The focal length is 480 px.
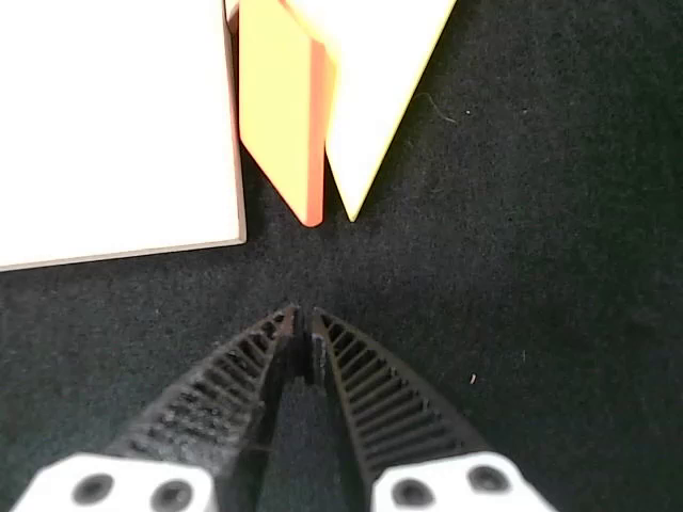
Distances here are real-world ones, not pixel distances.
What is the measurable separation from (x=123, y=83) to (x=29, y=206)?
0.151 feet

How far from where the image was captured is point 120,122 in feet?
0.480

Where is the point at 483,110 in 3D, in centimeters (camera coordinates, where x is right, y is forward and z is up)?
(4.4, 15.9, 4.8)

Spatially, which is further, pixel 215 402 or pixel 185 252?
pixel 185 252

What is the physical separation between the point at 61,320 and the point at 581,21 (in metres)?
0.191

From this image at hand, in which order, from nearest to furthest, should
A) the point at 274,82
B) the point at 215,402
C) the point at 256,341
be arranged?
the point at 215,402 → the point at 256,341 → the point at 274,82

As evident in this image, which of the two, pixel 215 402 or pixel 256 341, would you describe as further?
pixel 256 341

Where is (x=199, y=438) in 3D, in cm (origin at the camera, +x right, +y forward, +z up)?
(-2.7, 8.5, -3.2)

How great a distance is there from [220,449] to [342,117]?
3.82 inches

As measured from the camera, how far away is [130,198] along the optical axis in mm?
143

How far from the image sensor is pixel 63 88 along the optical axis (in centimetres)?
14.8

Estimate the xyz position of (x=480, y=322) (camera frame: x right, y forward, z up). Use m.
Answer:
(0.041, 0.153, -0.021)

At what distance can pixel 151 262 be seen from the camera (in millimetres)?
147

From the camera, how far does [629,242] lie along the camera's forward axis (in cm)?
15.6

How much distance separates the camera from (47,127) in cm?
14.6

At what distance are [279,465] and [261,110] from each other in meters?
0.106

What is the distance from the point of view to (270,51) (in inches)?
5.46

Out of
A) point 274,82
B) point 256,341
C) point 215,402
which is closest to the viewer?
point 215,402

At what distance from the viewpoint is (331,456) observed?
143 mm

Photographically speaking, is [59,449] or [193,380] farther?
[59,449]

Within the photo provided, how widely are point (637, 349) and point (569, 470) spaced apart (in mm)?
44

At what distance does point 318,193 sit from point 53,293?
0.279 ft

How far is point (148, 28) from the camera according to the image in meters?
0.149
